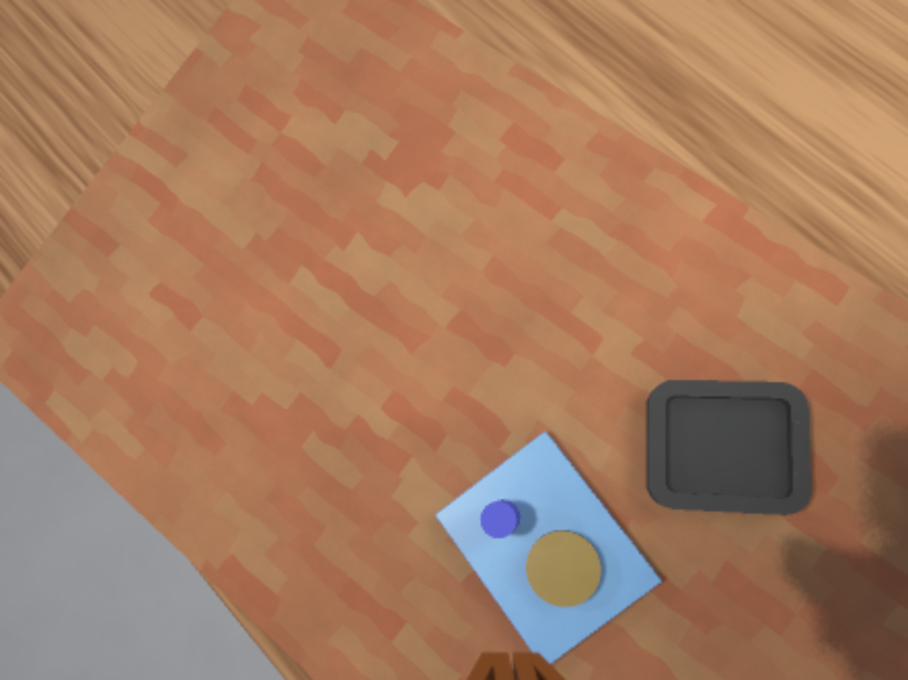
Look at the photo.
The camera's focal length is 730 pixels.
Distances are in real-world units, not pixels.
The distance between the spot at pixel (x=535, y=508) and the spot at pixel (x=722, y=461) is 4.1 inches.
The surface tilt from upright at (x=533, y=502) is 90 deg.
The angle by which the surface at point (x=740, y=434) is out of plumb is 90 deg.
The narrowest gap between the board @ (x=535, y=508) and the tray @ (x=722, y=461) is 0.9 inches.
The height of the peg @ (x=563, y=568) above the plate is 0.4 inches.
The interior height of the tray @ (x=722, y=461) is 0.3 inches.
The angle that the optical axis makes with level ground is 76 deg.
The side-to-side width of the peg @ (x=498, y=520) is 0.7 inches.
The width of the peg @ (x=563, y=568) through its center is 1.5 inches.
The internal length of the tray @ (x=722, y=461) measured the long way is 2.5 inches.
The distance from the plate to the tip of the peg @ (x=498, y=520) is 1.2 inches.
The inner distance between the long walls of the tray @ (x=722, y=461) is 2.0 inches.
